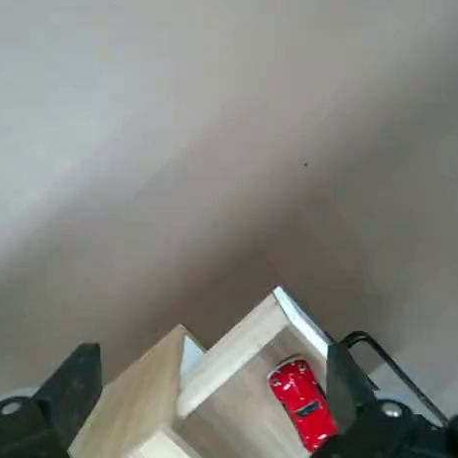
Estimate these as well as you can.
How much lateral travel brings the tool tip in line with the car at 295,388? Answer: right by 0.064m
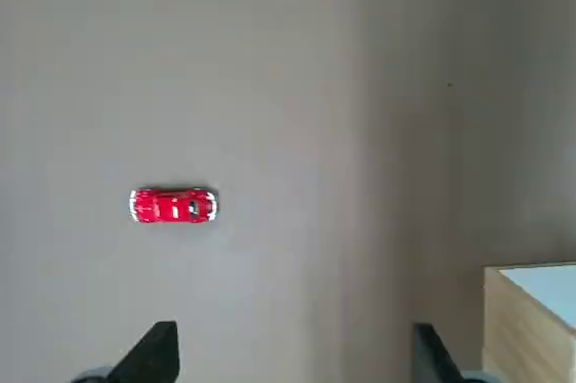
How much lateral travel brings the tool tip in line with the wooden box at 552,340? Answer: right by 0.252m
